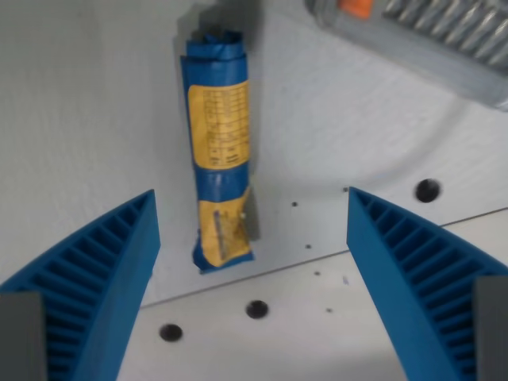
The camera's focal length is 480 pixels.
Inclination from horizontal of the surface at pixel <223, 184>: 5°
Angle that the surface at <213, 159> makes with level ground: 16°
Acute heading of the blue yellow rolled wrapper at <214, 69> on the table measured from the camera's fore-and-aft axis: 2°
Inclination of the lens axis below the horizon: 63°
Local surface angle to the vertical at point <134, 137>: 90°
